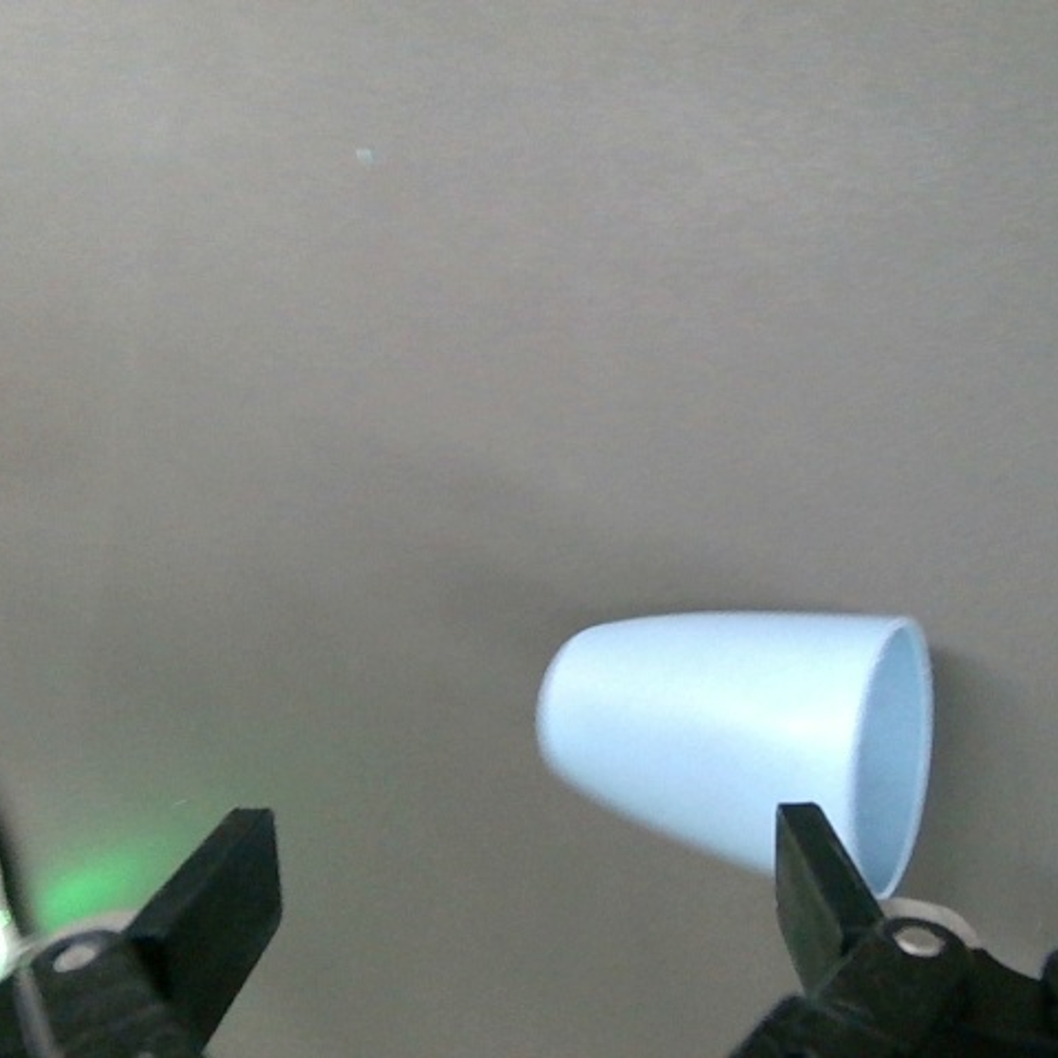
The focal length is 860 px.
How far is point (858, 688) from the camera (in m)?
0.21
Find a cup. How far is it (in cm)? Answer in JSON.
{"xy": [693, 721], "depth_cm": 23.8}
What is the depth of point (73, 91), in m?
0.47
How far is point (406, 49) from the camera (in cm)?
35.6
